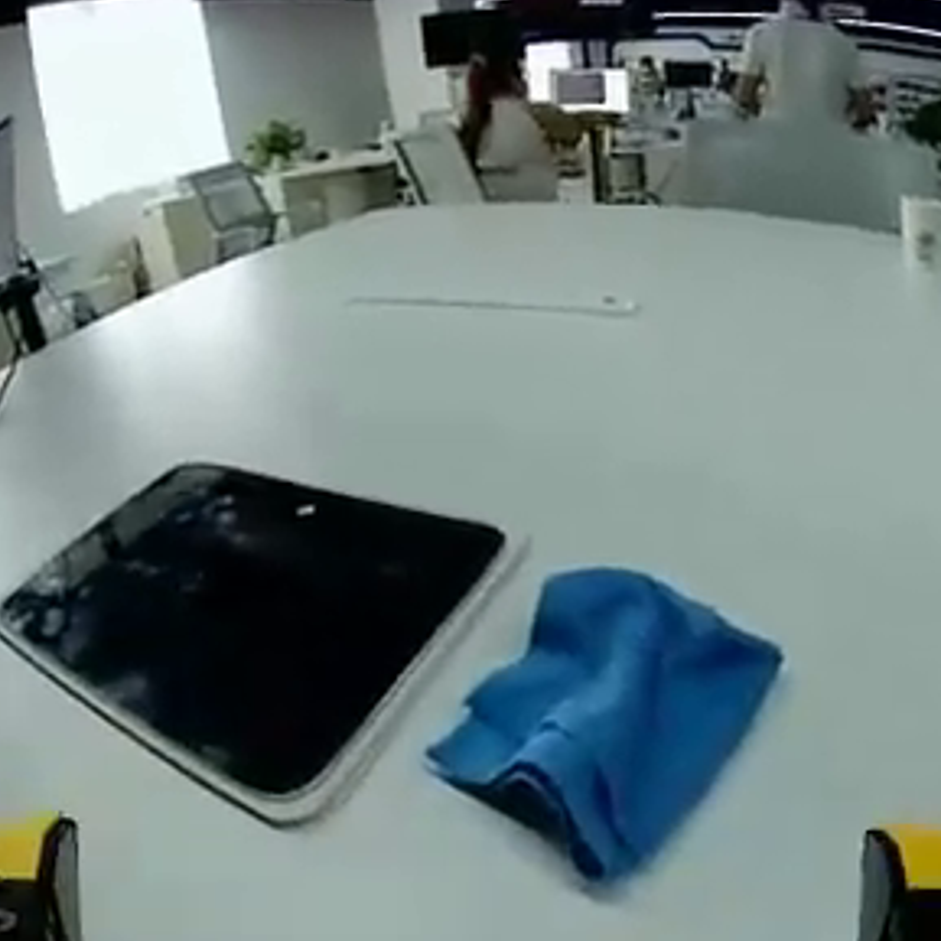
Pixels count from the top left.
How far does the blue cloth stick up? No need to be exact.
It stands 25 mm high.

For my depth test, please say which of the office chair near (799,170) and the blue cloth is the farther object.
The office chair is further.

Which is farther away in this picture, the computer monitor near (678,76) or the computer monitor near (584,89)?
The computer monitor near (678,76) is the more distant one.

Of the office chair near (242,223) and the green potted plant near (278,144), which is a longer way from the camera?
The green potted plant.

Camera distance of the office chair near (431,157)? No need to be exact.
2031 mm.

